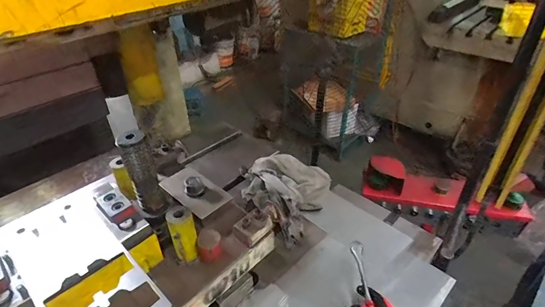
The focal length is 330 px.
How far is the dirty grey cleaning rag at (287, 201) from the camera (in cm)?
84.3
